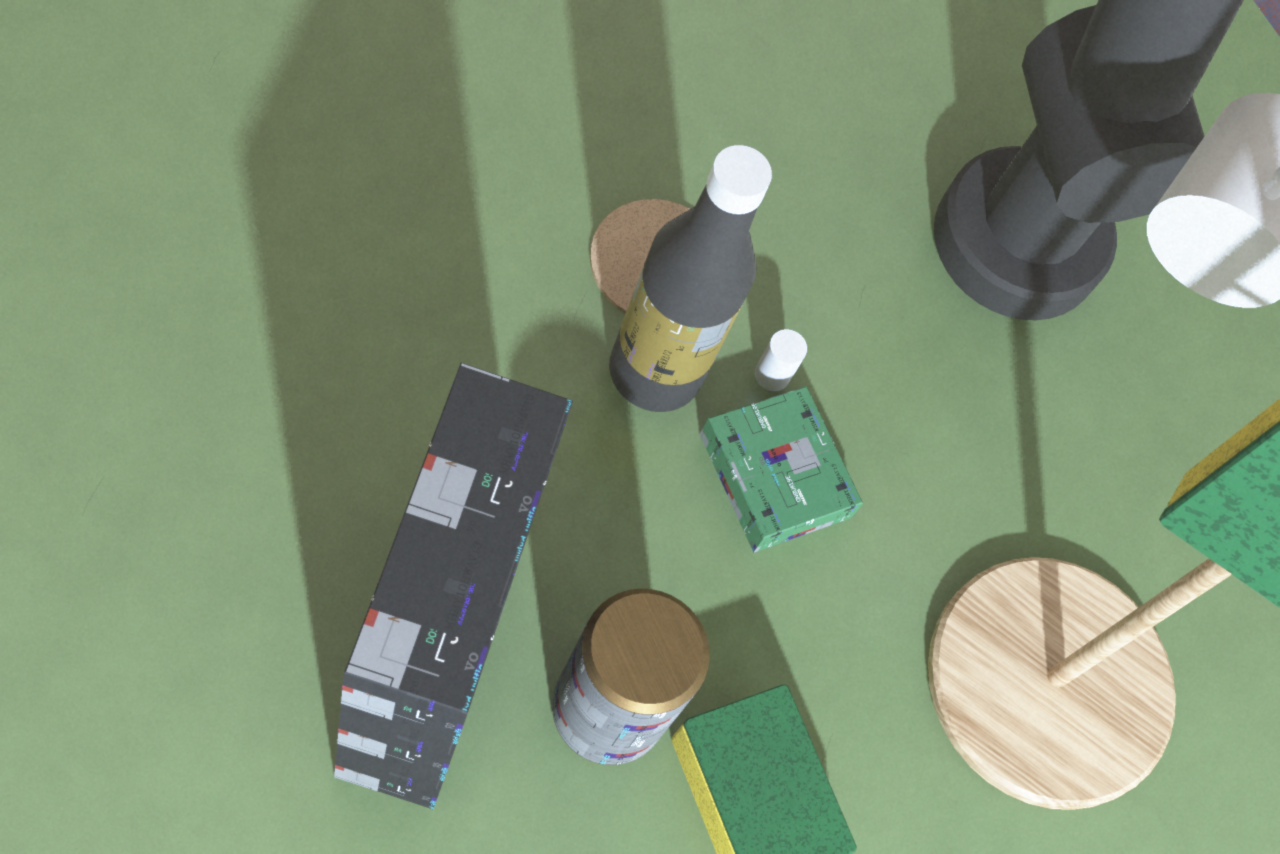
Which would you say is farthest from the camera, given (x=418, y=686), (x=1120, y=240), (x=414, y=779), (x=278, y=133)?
(x=1120, y=240)

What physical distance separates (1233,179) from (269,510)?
55.1 cm

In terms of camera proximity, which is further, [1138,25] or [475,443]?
[1138,25]

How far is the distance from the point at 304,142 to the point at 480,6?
16.1 centimetres

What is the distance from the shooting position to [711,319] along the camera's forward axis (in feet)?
3.13

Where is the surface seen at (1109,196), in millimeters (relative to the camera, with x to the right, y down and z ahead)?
(275, -135, 1014)

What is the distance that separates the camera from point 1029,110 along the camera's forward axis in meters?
1.21

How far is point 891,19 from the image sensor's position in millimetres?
1223

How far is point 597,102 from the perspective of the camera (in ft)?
3.77

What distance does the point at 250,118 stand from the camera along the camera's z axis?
1.10 metres

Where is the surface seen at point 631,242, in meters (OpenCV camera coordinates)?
(-0.005, -0.118, 1.106)

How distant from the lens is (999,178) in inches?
44.90

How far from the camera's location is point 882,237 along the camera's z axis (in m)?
1.15

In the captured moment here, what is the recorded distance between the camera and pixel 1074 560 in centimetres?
107.6

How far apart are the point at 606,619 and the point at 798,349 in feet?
0.84

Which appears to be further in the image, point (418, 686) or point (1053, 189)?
point (1053, 189)

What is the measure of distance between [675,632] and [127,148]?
476 millimetres
